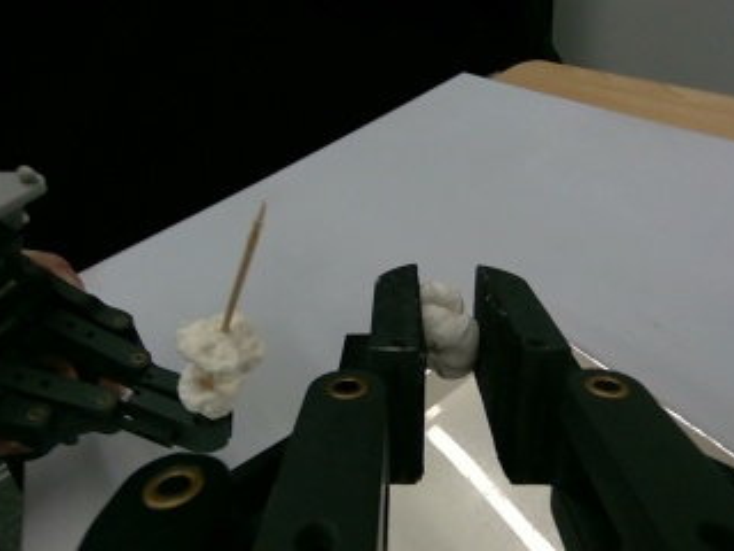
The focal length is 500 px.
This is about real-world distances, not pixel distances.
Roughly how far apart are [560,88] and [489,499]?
45.7 cm

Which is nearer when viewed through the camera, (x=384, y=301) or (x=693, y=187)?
(x=384, y=301)

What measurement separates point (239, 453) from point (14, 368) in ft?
0.380

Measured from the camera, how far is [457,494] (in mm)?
215

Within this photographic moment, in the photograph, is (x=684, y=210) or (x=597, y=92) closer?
(x=684, y=210)

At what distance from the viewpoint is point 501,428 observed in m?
0.081

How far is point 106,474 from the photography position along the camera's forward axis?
0.950ft

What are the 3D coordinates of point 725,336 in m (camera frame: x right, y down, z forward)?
(0.175, 0.030, 0.229)

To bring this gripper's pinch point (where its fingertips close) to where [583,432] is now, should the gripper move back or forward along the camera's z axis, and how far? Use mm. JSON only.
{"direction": "back", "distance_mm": 52}

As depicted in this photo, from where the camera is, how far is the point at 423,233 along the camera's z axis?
14.54 inches

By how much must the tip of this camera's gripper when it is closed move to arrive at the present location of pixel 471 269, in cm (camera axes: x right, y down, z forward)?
(5.1, -1.0, 21.1)

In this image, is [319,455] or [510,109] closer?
[319,455]

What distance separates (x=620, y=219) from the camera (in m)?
0.314

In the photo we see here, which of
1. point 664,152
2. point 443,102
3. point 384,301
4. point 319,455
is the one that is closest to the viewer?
point 319,455

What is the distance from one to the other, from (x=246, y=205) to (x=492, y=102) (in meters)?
0.268

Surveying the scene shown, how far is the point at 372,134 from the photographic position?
1.745 feet

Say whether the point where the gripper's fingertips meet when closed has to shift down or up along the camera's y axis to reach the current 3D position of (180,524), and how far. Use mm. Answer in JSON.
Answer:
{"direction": "down", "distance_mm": 18}

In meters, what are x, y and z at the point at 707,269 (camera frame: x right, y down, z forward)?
(0.189, -0.003, 0.261)

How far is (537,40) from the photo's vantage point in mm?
1239

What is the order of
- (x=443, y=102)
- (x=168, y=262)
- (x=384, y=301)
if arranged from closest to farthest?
1. (x=384, y=301)
2. (x=168, y=262)
3. (x=443, y=102)

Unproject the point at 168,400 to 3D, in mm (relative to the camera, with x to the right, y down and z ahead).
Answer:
(-80, 51, 210)

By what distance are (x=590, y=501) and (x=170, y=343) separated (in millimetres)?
345

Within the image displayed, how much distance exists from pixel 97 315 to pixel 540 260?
243 mm

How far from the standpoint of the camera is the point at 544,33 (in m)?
1.231

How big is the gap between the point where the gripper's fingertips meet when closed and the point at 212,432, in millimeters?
142

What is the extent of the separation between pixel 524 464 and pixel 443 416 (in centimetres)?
17.5

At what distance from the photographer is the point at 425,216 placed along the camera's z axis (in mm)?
384
